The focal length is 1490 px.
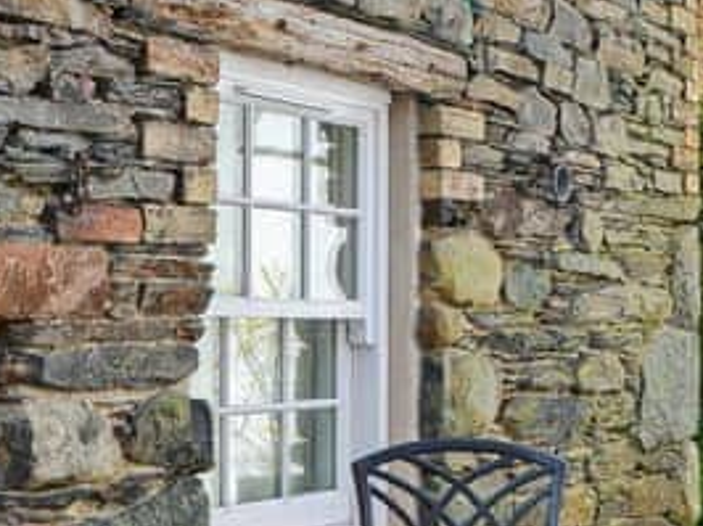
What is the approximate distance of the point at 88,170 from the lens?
362 centimetres

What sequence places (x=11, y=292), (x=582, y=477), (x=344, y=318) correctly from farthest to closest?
(x=582, y=477)
(x=344, y=318)
(x=11, y=292)

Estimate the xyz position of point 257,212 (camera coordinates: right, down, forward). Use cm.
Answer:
(-28, -15, 449)

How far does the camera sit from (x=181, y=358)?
3874mm

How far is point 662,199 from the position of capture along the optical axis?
634 cm

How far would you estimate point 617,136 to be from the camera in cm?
597

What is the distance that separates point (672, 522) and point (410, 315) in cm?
206

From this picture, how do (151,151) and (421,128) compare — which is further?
(421,128)

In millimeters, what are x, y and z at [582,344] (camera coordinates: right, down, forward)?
(890, 315, 5690)

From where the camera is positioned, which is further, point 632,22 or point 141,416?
point 632,22

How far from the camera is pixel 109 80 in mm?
3693

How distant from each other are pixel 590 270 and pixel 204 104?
2.25 m

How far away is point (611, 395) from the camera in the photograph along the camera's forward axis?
5.89m

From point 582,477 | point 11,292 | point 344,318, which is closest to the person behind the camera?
point 11,292

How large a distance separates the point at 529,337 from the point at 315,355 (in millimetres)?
977

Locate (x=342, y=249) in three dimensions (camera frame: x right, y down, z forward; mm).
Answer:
(-29, -42, 4823)

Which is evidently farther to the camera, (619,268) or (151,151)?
(619,268)

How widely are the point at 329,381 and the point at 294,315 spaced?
345mm

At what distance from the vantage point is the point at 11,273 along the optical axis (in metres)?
3.42

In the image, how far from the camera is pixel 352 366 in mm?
4864

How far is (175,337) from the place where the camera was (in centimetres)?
387

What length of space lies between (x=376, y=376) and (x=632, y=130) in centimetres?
190

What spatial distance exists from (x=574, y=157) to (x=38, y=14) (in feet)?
8.81
